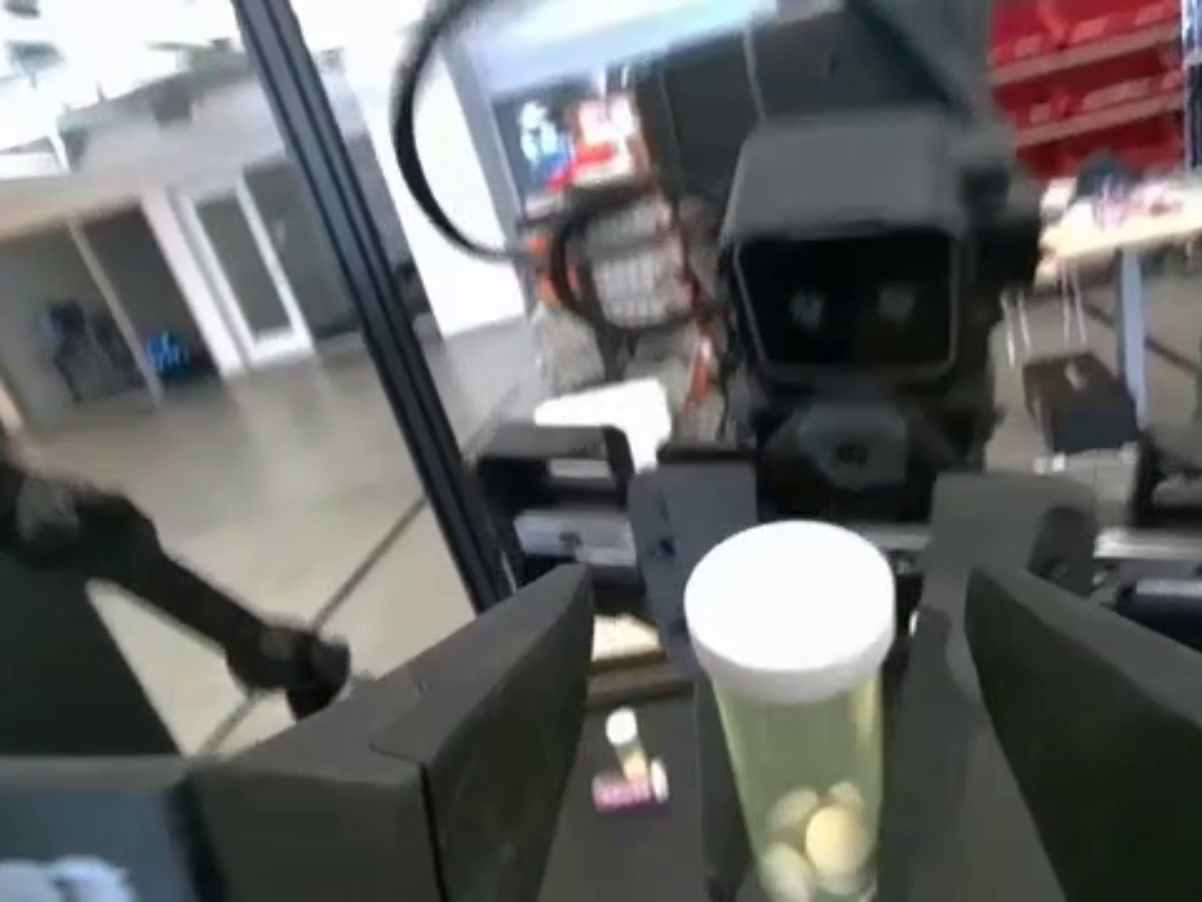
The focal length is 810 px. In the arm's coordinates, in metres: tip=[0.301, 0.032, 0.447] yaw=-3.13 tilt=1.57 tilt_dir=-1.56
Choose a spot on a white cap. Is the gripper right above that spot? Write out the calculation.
White cap: at (792, 585)
Spot straight below the gripper: (779, 599)
Offset right in the picture: about 0.003 m
Offset up in the picture: about 0.003 m
Picture right, in the arm's axes = (cos(yaw), sin(yaw)) = (cos(-3.13), sin(-3.13)) = (-1.000, -0.012)
Picture up, in the arm's axes = (-sin(yaw), cos(yaw)) = (0.012, -1.000)
Move = offset right * picture right + offset up * picture up = 0.003 * (-1.000, -0.012) + 0.003 * (0.012, -1.000) = (-0.003, -0.003) m
New position = tip + move = (0.301, 0.032) + (-0.003, -0.003) = (0.298, 0.029) m
Length of the move = sqrt((-0.003)^2 + (-0.003)^2) = 0.004 m
Lined up (within 0.02 m)? 0.004 < 0.02, so yes
